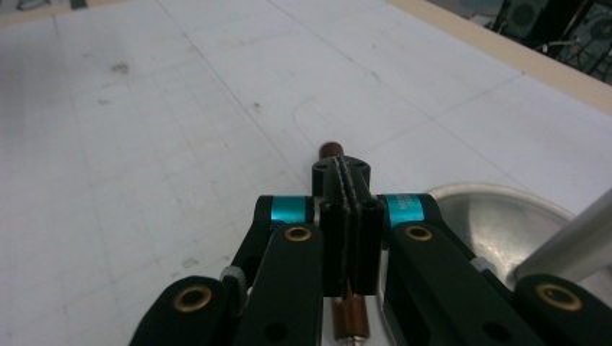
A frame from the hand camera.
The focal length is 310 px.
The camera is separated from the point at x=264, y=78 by 12 inches.
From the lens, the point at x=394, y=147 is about 9 inches away.
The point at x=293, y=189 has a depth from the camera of 8 inches.
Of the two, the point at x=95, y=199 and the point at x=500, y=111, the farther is the point at x=500, y=111.
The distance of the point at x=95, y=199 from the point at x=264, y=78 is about 7 inches.
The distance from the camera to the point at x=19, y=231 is 8 inches.
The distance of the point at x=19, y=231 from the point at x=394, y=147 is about 10 inches.
